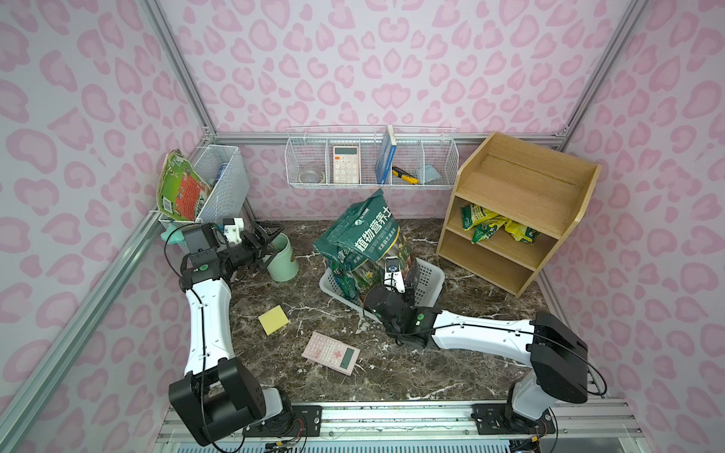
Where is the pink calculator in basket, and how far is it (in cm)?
(346, 168), 96.5 cm
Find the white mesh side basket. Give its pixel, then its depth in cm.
(228, 174), 89.0 cm
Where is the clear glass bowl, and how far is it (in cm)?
(307, 176), 98.4 cm
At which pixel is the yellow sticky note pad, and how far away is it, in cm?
(271, 321), 93.6 cm
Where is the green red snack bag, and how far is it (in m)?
(181, 191), 0.744 m
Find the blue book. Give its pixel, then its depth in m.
(386, 152), 0.893 m
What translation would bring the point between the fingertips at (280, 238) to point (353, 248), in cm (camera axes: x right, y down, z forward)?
19.9, 2.7, -1.1
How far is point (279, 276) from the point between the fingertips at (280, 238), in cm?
32.2
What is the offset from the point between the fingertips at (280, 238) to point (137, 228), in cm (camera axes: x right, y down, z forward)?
-30.9, -2.2, -9.4
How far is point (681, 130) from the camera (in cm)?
63.7
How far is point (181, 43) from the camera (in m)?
0.774
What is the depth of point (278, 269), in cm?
100.2
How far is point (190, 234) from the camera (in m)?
0.577
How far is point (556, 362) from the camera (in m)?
0.426
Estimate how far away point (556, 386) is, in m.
0.447
